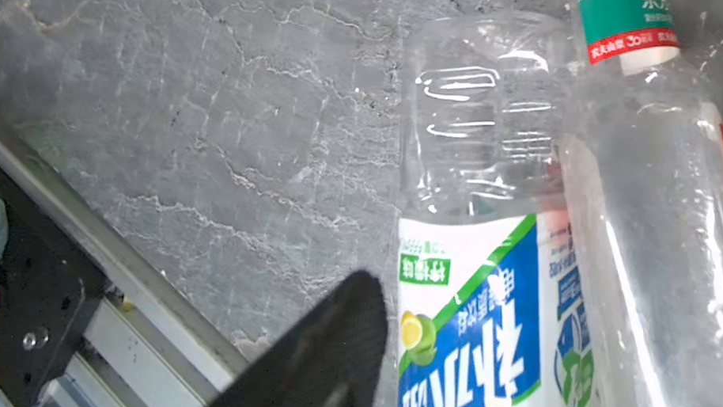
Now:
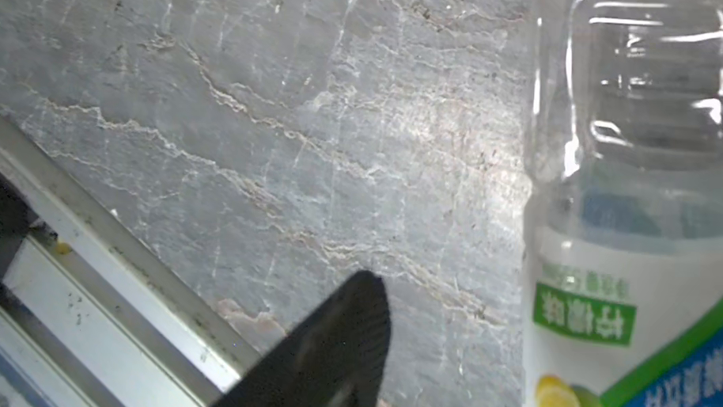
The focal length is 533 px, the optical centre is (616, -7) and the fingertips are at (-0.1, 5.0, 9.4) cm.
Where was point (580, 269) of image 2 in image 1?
[421, 241]
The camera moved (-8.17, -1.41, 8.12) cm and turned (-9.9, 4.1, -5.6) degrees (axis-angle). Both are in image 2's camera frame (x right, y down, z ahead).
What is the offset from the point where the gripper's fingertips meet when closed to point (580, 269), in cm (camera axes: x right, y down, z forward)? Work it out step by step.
In image 1: (421, 241)
Lens distortion: small
With the camera's turn undone = (421, 241) rotated by (9.9, -4.1, 5.6) degrees = (371, 121)
Parallax in x = 371 − 580 = -209 px
Pixels from centre = 371 − 616 = -245 px
Depth = (focal length × move right − pixels from centre × move ahead) / parallax = (533 × (-8.17) − (-245) × 8.12) / (-209) = (-4354.61 − (-1989.4)) / (-209) = -2365.21 / (-209) = 11.3 cm
Right of the camera ≈ -0.8 cm
Down from the camera ≈ 5.5 cm
Offset = (right, down, depth) − fingertips = (-0.8, 5.5, 11.3) − (-0.1, 5.0, 9.4) = (-0.7, 0.5, 1.9) cm
Between the fingers? maybe
